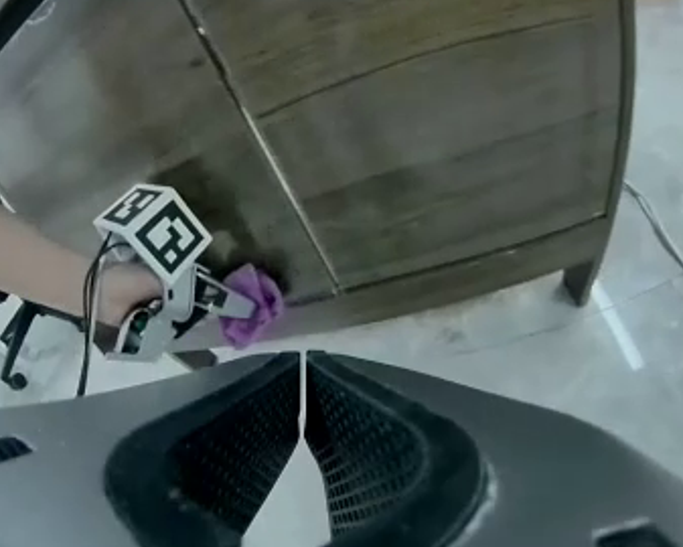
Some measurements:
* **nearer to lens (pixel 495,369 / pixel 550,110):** Pixel 550,110.
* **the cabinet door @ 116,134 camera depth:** 234mm.
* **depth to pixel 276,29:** 184mm.
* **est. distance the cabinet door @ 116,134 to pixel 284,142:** 174mm.
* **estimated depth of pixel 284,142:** 259mm.
